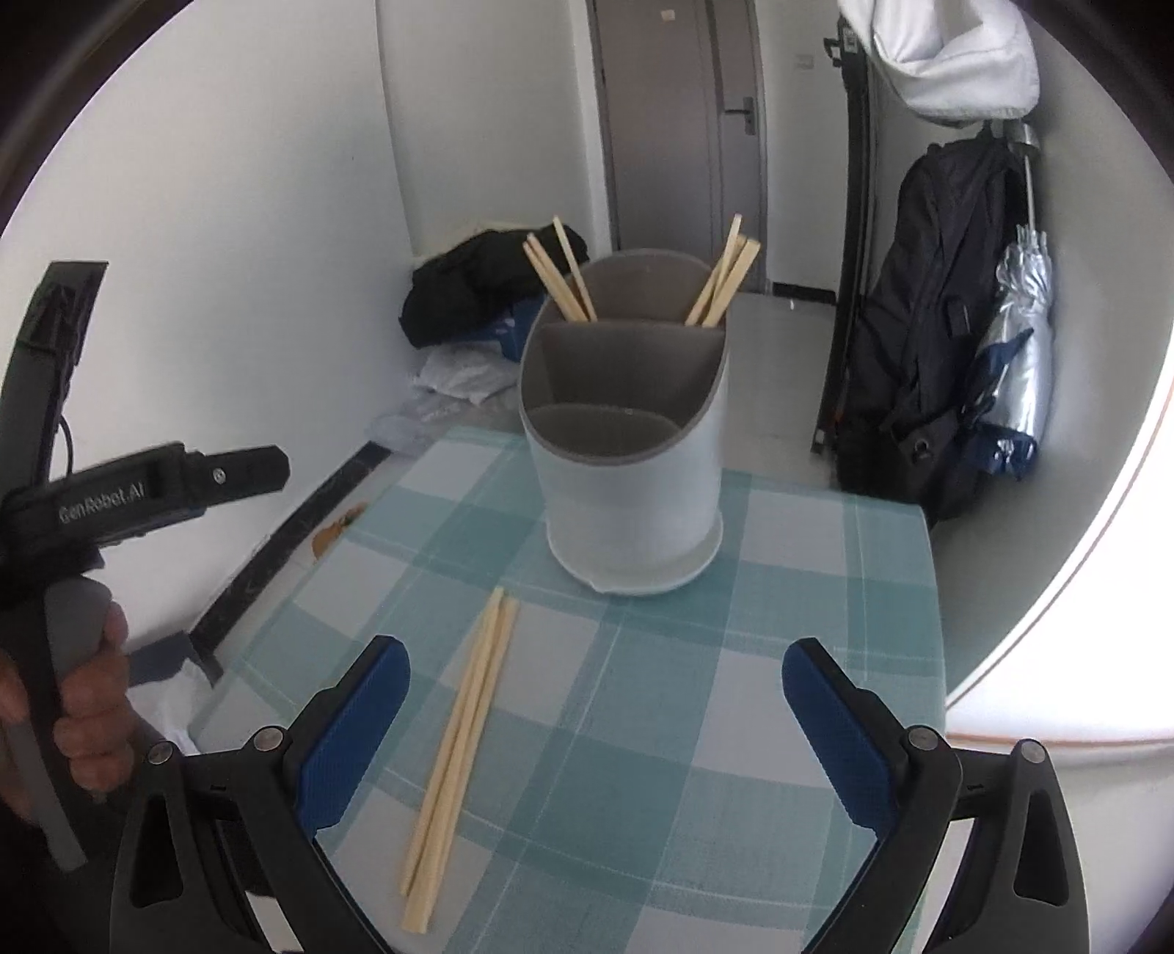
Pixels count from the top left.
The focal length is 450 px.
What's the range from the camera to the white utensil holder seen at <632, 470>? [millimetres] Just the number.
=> 205
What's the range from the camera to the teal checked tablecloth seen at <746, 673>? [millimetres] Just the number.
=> 226
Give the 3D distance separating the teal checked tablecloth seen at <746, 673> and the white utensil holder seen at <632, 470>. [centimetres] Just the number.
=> 12.7
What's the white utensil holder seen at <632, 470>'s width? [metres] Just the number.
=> 0.099
